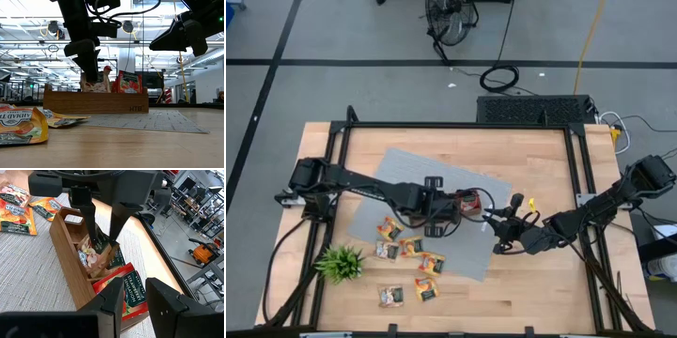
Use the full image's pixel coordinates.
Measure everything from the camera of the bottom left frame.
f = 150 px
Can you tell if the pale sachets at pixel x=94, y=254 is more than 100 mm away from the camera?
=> yep
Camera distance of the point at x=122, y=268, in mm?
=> The estimated depth of the point at x=122, y=268 from the camera is 225 mm.
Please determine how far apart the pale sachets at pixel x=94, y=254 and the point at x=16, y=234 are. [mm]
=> The point at x=16, y=234 lies at a distance from the pale sachets at pixel x=94, y=254 of about 146 mm.
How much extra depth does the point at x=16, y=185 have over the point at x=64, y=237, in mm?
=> The range offset of the point at x=16, y=185 beyond the point at x=64, y=237 is 105 mm.
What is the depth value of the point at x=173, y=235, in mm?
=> The point at x=173, y=235 has a depth from the camera of 4058 mm.
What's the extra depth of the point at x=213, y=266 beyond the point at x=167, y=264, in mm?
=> From the camera, the point at x=213, y=266 is more distant than the point at x=167, y=264 by 1778 mm.
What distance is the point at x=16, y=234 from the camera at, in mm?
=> The depth of the point at x=16, y=234 is 274 mm.
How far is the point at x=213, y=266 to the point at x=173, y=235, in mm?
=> Taking depth into account, the point at x=213, y=266 and the point at x=173, y=235 are 1892 mm apart.
